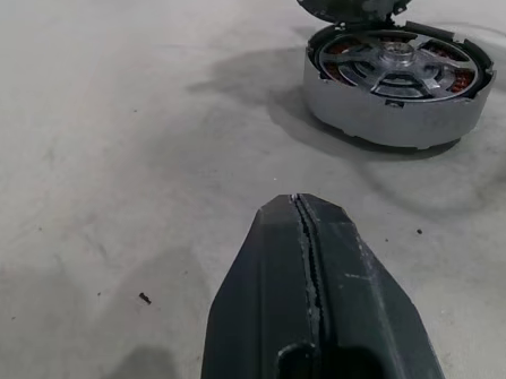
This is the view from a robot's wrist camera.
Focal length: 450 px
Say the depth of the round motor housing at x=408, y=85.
About 19.3 centimetres.

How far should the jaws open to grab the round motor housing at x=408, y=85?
About 7.9 centimetres.

